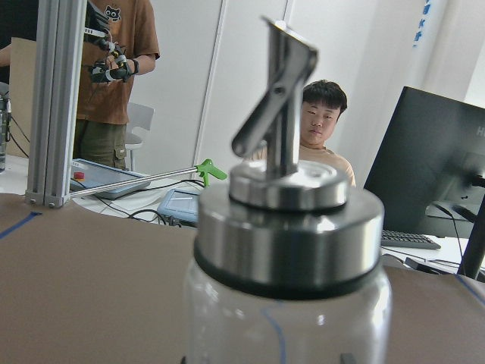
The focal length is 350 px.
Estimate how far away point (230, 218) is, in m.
0.186
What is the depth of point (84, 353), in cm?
33.6
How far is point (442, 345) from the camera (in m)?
0.475
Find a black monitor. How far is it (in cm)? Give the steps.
Pixel: (430, 158)
Opposite edges: (412, 232), (450, 99)
Size in pixels = sqrt((450 - 412)^2 + (232 - 99)^2) = 138 px
Physical size: about 31.3 cm
Depth = focal length * physical size / size in pixels = 350 * 31.3 / 138 = 79.4 cm
